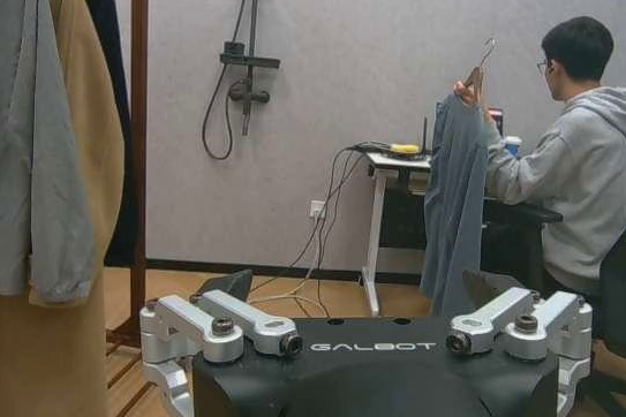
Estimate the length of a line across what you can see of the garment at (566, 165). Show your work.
Physical size ~ 55.1 cm
Endpoints: (555, 276), (573, 98)
Apparent size = sqrt((573 - 555)**2 + (276 - 98)**2) = 179 px
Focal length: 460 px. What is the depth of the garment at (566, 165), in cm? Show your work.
Depth = focal length * physical size / apparent size = 460 * 55.1 / 179 = 141.6 cm
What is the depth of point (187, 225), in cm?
235.4
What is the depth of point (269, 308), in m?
2.070
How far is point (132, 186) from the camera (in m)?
0.992
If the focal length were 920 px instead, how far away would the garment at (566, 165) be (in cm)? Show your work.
Depth = focal length * physical size / apparent size = 920 * 55.1 / 179 = 283.2 cm
